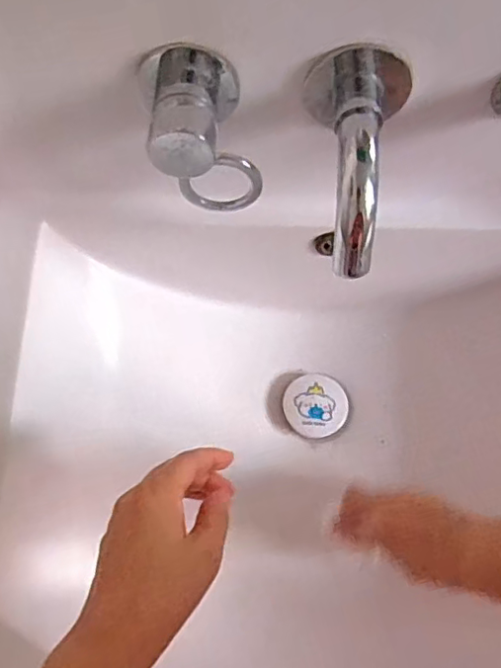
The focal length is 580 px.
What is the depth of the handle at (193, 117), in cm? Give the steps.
Edge pixels: (176, 43), (214, 211)
Real size ≈ 12.0 cm
Size in the image = sqrt((214 - 176)^2 + (211 - 43)^2) = 172 px
Depth = focal length * real size / size in the image = 580 * 12.0 / 172 = 40.5 cm
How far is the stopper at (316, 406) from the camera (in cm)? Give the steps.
Edge pixels: (281, 406), (350, 406)
Real size ≈ 6.7 cm
Size in the image = 350 - 281 = 69 px
Depth = focal length * real size / size in the image = 580 * 6.7 / 69 = 56.3 cm
